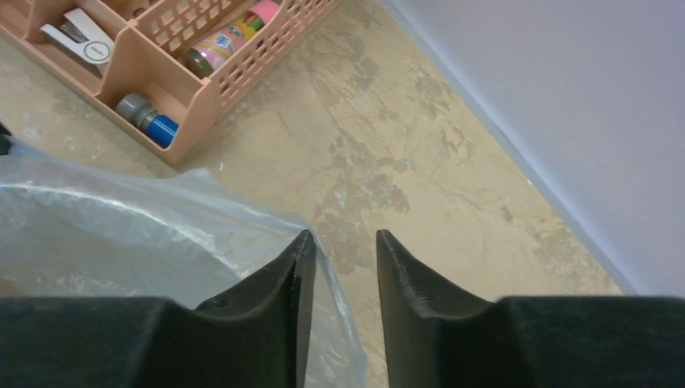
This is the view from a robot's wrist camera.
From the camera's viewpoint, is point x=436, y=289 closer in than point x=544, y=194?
yes
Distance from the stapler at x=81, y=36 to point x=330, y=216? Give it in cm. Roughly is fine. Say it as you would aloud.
thirty centimetres
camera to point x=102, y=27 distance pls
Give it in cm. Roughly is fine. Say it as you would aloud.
thirty-four centimetres
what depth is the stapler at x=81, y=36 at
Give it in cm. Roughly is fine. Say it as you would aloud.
thirty-three centimetres
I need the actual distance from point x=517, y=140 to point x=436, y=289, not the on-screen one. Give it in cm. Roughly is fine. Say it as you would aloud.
fifty centimetres
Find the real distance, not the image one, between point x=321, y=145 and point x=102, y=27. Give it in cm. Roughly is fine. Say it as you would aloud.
twenty-five centimetres
